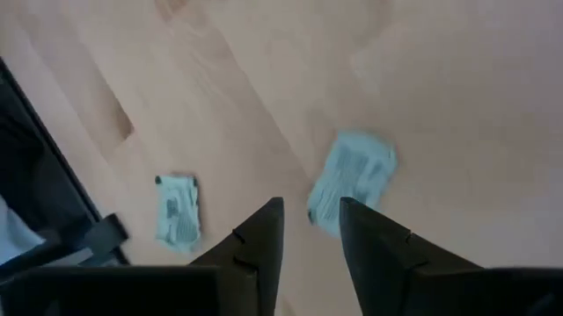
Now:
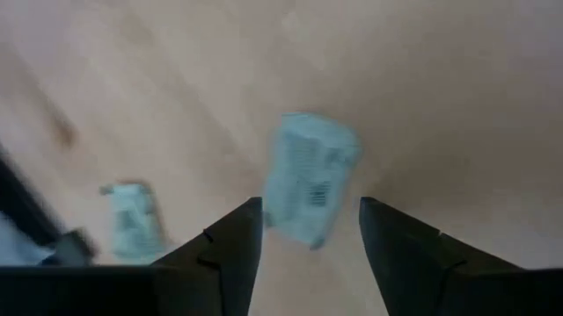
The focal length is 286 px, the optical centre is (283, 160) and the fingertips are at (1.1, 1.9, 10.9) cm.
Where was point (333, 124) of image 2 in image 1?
[379, 142]
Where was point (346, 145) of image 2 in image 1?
[386, 159]
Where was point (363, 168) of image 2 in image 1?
[399, 179]
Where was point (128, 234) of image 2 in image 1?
[172, 222]
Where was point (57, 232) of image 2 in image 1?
[98, 215]
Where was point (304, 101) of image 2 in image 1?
[359, 121]
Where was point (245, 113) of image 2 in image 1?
[306, 126]
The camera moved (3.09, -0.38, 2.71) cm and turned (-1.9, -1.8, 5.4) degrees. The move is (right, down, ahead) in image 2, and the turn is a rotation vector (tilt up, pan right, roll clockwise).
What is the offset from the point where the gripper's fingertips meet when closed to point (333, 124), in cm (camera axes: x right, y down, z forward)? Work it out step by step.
In image 1: (379, 142)
Lens distortion: small
Corrected for the turn = (379, 142) rotated by (1.9, 1.8, -5.4) degrees = (387, 123)
Shift in x = 387 − 333 = 54 px
Pixels from centre = 387 − 283 = 104 px
Depth = (focal length × move right − pixels from centre × move ahead) ÷ shift = (286 × 3.09 − 104 × 2.71) ÷ 54 = (883.74 − 281.84) ÷ 54 = 601.9 ÷ 54 = 11.1 cm
Right of the camera = (x − centre x) × depth ÷ focal length = (333 − 283) × 11.1 ÷ 286 = 1.9 cm
Down from the camera = (y − centre y) × depth ÷ focal length = (124 − 160) × 11.1 ÷ 286 = -1.4 cm
From the fingertips = (right, down, depth) − fingertips = (1.9, -1.4, 11.1) − (1.1, 1.9, 10.9) = (0.8, -3.3, 0.2) cm
Between the fingers? no
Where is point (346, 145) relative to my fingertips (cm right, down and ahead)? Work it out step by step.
In image 1: (386, 159)
Lens distortion: small
Corrected for the turn = (386, 159) rotated by (1.9, 1.8, -5.4) degrees = (395, 139)
Shift in x = 395 − 346 = 49 px
Pixels from centre = 395 − 283 = 112 px
Depth = (focal length × move right − pixels from centre × move ahead) ÷ shift = (286 × 3.09 − 112 × 2.71) ÷ 49 = (883.74 − 303.52) ÷ 49 = 580.22 ÷ 49 = 11.8 cm
Right of the camera = (x − centre x) × depth ÷ focal length = (346 − 283) × 11.8 ÷ 286 = 2.6 cm
Down from the camera = (y − centre y) × depth ÷ focal length = (145 − 160) × 11.8 ÷ 286 = -0.6 cm
From the fingertips = (right, down, depth) − fingertips = (2.6, -0.6, 11.8) − (1.1, 1.9, 10.9) = (1.5, -2.5, 0.9) cm
Between the fingers? no
